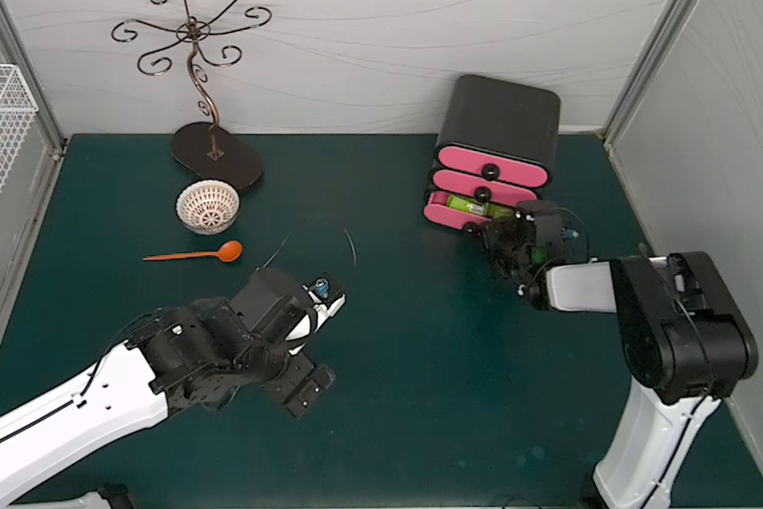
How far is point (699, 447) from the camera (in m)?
0.59
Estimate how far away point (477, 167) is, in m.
1.00
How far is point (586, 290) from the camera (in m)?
0.68
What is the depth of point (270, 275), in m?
0.57
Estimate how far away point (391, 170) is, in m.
1.21
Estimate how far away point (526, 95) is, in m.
1.09
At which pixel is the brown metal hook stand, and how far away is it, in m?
(203, 151), 1.194 m
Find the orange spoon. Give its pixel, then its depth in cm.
(231, 251), 104.5 cm
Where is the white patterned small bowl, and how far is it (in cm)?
(207, 208), 110.4 cm
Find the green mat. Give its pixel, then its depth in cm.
(439, 402), 89.2 cm
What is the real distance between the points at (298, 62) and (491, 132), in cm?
39.4
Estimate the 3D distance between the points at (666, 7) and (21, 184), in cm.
127.6
